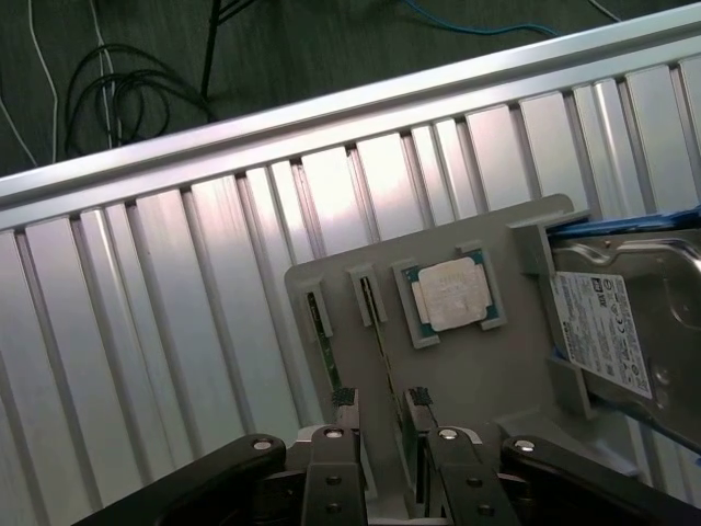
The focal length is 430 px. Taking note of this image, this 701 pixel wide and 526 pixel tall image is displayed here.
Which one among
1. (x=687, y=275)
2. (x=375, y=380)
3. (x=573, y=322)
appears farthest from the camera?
(x=375, y=380)

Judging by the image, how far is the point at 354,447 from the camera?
0.331 feet

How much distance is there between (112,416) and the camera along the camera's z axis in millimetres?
304

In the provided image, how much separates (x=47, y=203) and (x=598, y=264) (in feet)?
1.152

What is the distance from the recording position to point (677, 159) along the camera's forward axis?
0.309m

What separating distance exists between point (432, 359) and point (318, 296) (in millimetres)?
92

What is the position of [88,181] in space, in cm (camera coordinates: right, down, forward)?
(-18.5, -6.1, 30.2)

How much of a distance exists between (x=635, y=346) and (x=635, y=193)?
0.153 metres

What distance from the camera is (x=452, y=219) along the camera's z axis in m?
0.305

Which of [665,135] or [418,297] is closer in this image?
[418,297]

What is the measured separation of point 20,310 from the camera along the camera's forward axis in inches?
11.88

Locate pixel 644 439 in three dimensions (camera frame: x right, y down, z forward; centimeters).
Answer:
(21.8, 12.7, 31.4)

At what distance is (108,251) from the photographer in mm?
302

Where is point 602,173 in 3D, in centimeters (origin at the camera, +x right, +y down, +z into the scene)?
(18.2, -6.8, 30.7)

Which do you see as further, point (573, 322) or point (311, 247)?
point (311, 247)

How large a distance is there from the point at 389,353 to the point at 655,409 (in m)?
0.151

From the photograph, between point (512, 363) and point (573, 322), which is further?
point (512, 363)

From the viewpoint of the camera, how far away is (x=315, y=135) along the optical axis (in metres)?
0.303

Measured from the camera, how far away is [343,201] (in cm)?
30.4

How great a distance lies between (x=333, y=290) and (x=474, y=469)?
0.695 feet

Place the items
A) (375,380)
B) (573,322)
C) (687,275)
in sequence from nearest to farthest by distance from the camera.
(687,275) → (573,322) → (375,380)

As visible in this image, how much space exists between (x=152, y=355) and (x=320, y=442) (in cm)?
24.1

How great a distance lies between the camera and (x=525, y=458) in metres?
0.096
